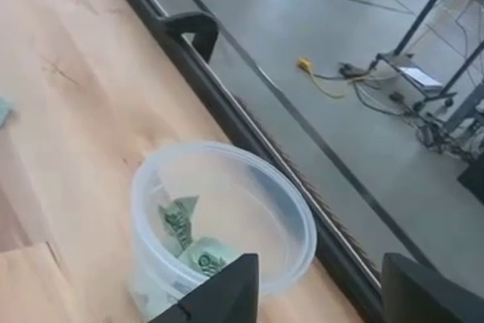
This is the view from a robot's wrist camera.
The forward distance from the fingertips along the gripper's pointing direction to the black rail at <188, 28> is 16.2 in.
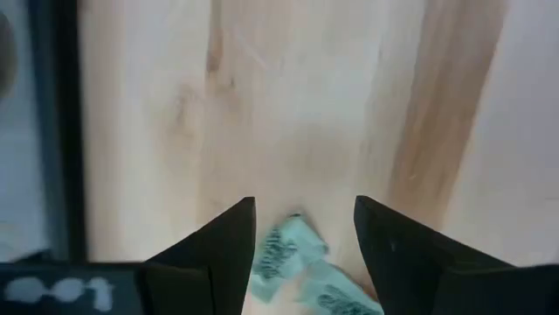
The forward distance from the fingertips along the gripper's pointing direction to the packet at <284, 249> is 1.2 in.
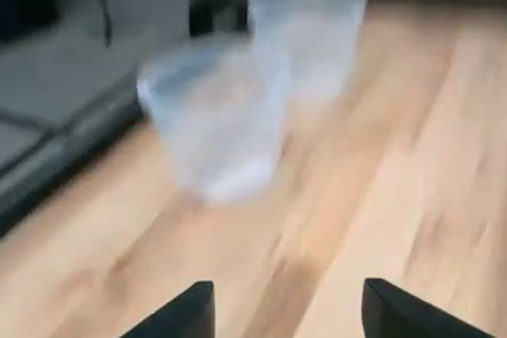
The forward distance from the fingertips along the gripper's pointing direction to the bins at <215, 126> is 7.8 in.
